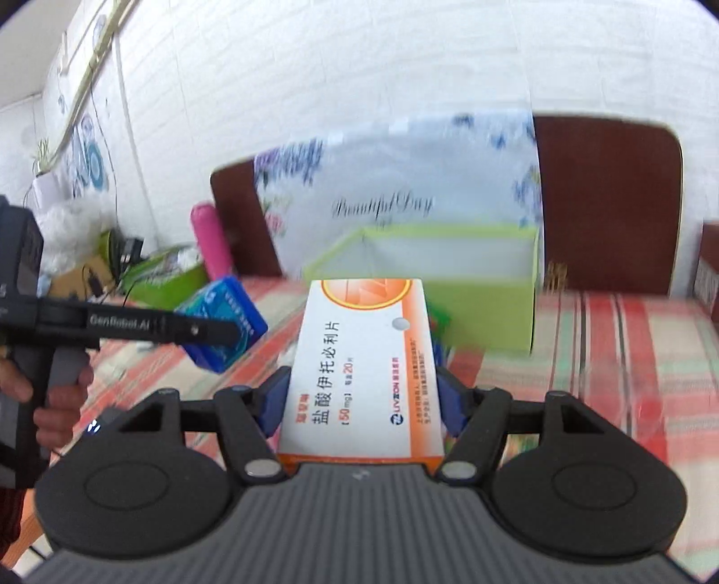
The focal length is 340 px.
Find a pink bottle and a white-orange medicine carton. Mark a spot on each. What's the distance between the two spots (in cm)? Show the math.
Pink bottle: pixel (213, 246), depth ≈ 65.5 cm
White-orange medicine carton: pixel (363, 400), depth ≈ 11.1 cm
Gap across the image ≈ 34.1 cm
Depth gap = 65.5 - 11.1 = 54.4 cm
Distance = √(gap across the image² + depth gap²) = √(34.1² + 54.4²) = 64.2 cm
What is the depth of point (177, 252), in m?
0.803
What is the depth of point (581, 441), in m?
0.057
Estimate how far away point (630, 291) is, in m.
0.358
